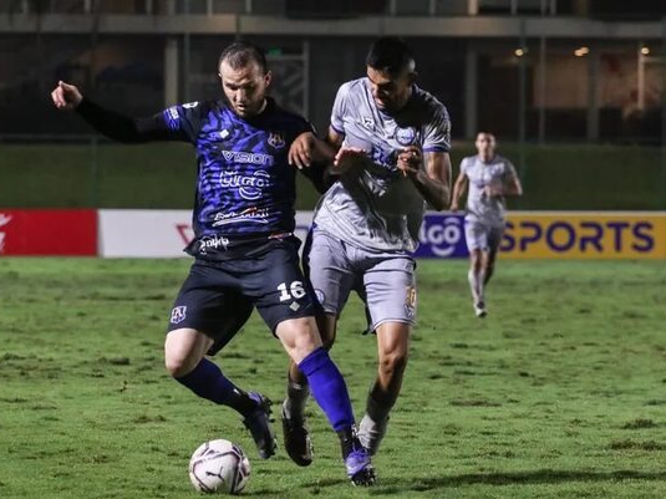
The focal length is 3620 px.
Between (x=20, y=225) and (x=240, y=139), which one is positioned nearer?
(x=240, y=139)

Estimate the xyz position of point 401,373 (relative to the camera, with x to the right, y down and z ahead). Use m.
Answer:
(0.33, 0.60, 17.55)

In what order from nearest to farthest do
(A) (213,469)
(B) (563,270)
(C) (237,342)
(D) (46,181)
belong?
1. (A) (213,469)
2. (C) (237,342)
3. (B) (563,270)
4. (D) (46,181)

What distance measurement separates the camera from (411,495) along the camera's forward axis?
16468 mm

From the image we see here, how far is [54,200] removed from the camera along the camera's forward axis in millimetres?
77072

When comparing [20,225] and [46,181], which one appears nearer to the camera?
[20,225]

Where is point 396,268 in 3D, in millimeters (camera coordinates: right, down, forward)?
(314, 92, 17875)

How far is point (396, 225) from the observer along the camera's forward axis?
18.0 m

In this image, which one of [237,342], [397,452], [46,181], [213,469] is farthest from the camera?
[46,181]

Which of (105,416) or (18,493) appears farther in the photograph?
(105,416)

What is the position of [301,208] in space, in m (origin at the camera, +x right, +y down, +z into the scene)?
(-0.63, -0.84, 73.56)

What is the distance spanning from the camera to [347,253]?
18031 mm

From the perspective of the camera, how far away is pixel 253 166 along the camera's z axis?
17.4 meters

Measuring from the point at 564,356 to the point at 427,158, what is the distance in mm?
13917

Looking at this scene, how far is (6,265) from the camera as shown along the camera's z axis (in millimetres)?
56946

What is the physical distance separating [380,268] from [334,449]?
2.11 m

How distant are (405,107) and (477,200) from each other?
941 inches

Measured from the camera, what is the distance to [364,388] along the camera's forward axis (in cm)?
2603

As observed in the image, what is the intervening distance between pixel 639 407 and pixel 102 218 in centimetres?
3839

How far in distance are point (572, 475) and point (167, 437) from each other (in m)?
3.52

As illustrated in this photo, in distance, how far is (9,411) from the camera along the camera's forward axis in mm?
22956

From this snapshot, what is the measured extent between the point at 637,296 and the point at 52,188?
104ft

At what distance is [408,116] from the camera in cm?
1781
